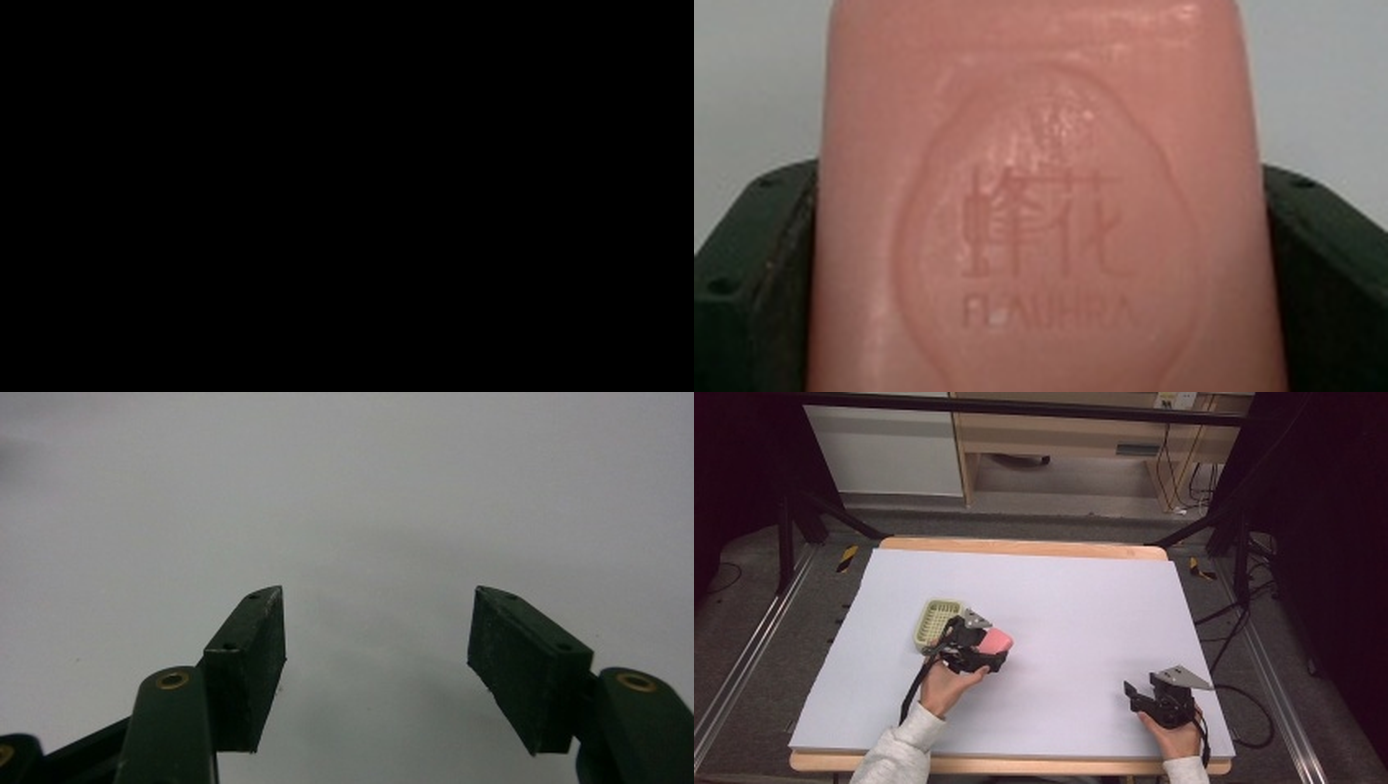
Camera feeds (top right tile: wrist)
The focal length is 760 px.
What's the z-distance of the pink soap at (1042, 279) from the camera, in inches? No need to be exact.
3

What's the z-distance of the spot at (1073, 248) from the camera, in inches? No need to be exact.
3

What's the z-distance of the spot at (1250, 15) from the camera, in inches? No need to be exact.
8

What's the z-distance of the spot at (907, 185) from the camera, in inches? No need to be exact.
3

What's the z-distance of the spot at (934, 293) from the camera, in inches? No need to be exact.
3

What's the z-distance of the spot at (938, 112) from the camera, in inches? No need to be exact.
3

